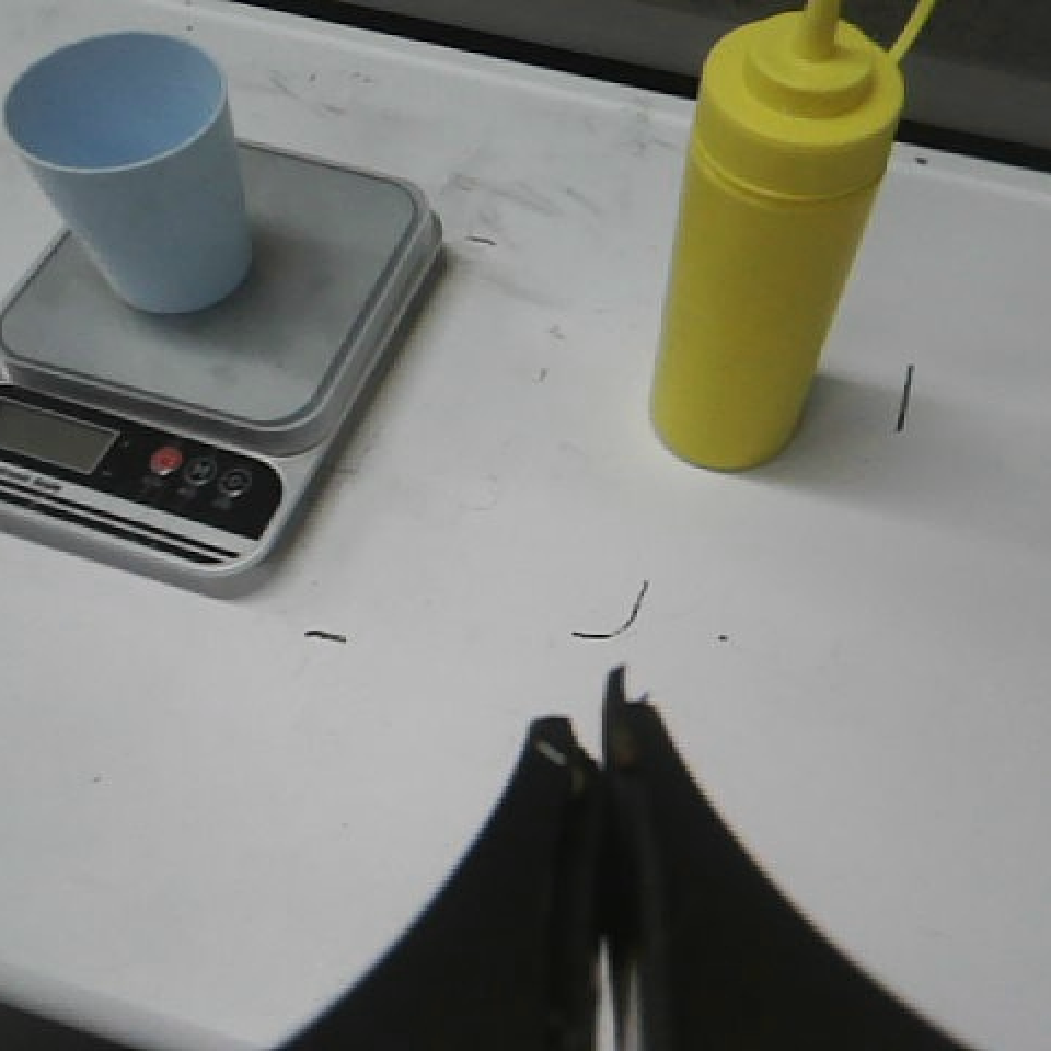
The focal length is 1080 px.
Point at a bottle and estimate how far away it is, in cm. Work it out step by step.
Pixel: (771, 252)
Edge pixels: (681, 194), (860, 246)
Apparent size = sqrt((860 - 681)^2 + (246 - 194)^2) = 186 px
Actual size: about 6.1 cm
Depth = focal length * actual size / apparent size = 1080 * 6.1 / 186 = 35.4 cm
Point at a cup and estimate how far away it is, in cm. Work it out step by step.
Pixel: (125, 169)
Edge pixels: (62, 219), (231, 122)
Apparent size = sqrt((231 - 62)^2 + (219 - 122)^2) = 195 px
Actual size: about 6.8 cm
Depth = focal length * actual size / apparent size = 1080 * 6.8 / 195 = 37.7 cm
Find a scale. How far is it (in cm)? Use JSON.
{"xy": [191, 373], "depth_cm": 41.9}
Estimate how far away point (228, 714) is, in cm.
38.3
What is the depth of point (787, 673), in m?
0.399
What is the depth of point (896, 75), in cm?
32.7
